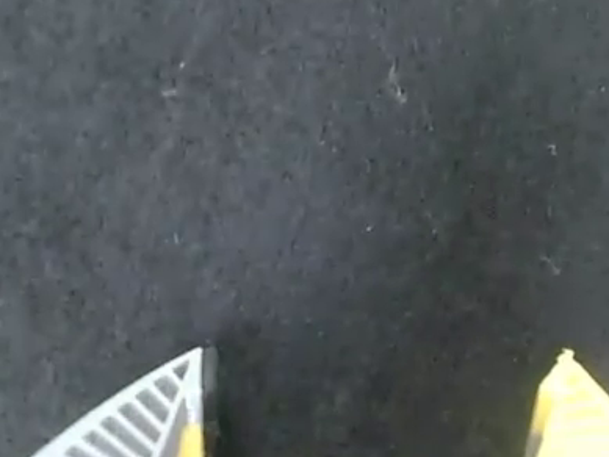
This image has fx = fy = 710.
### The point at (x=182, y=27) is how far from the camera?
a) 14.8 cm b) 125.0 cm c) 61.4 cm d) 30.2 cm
a

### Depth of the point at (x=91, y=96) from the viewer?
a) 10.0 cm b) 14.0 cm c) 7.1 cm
b

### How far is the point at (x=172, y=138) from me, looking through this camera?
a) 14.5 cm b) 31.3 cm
a

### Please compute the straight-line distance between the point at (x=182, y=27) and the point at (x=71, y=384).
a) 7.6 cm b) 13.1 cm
a

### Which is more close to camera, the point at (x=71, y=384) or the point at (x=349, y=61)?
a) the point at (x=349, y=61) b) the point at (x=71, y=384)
b

